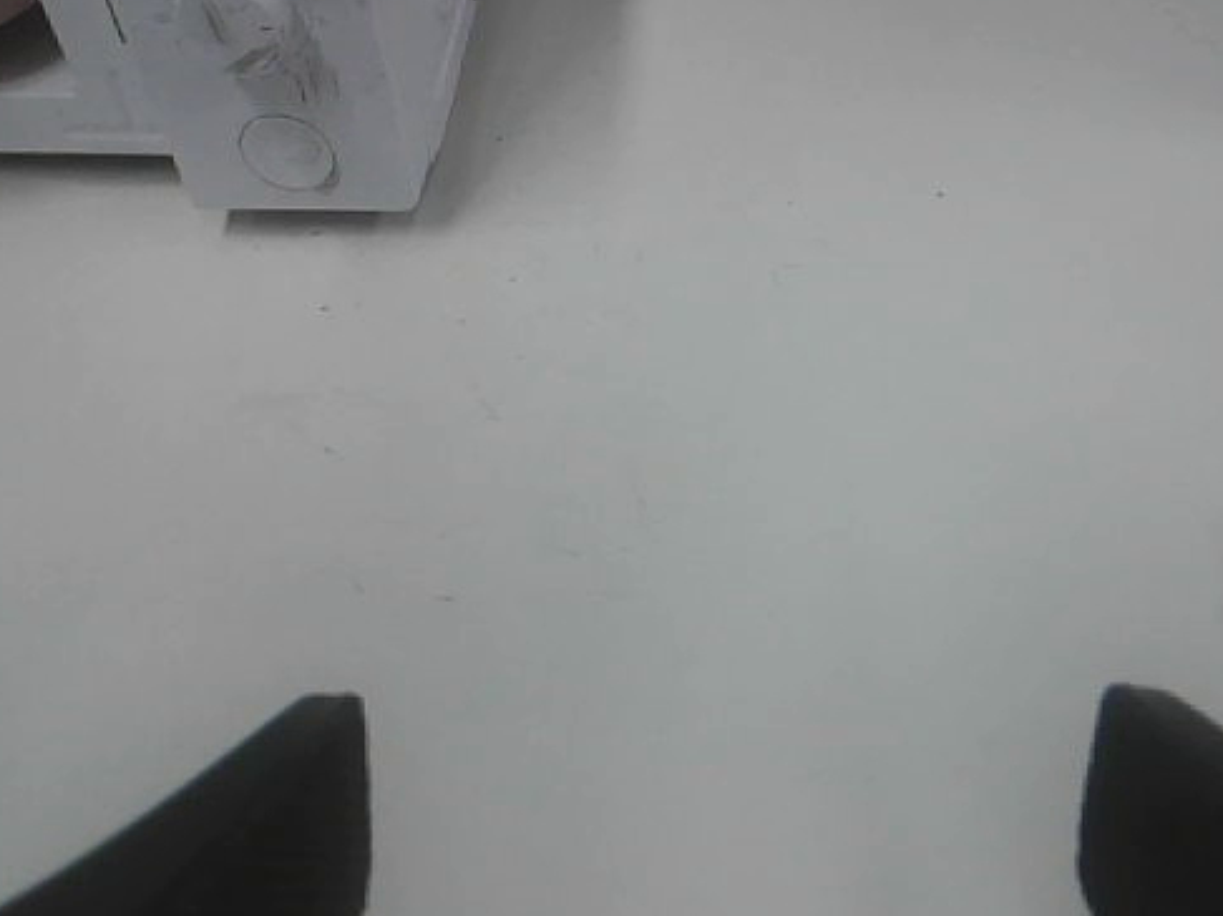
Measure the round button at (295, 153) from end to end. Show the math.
Actual span ≈ 3.5 cm
Edges: (242, 153), (333, 153)
Span in pixels = 333 - 242 = 91 px
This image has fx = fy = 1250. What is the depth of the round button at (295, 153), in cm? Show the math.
Depth = focal length * actual span / span in pixels = 1250 * 3.5 / 91 = 48.1 cm
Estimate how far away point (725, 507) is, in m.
0.444
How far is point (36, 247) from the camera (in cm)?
53.0
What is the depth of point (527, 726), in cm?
39.0
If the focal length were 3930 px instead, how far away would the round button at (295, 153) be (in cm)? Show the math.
Depth = focal length * actual span / span in pixels = 3930 * 3.5 / 91 = 151.2 cm
